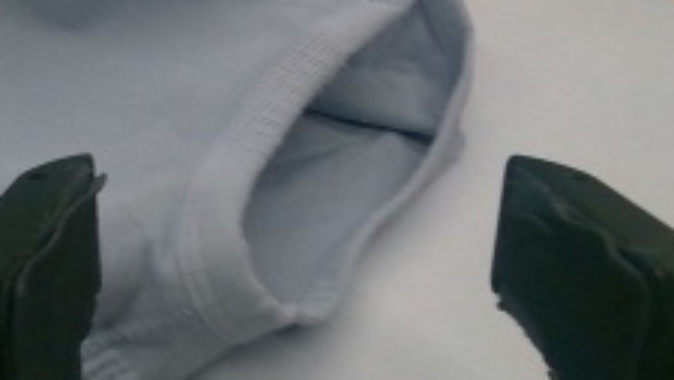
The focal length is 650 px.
- camera to the surface at (19,282) distance pls
Give it in meters. A rough figure will do. Leave out the unit.
= 0.06
- camera to the surface at (76,258) distance pls
Give it in meters. A rough figure will do. Leave out the unit.
= 0.08
- camera to the surface at (414,258) distance pls
Give it in meters. A rough figure will do. Leave out the unit.
= 0.19
